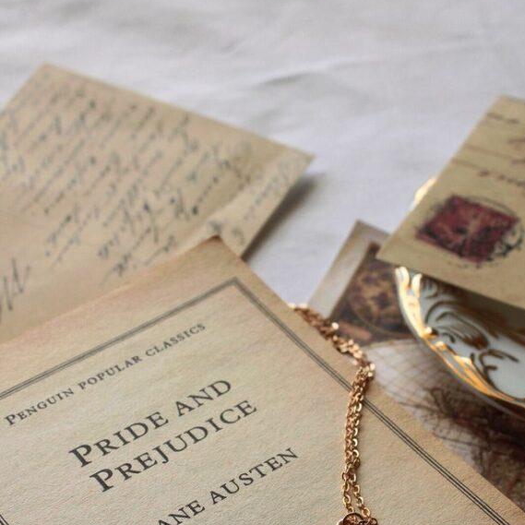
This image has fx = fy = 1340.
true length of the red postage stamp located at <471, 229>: 1.1 inches
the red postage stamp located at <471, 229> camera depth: 14.9 inches
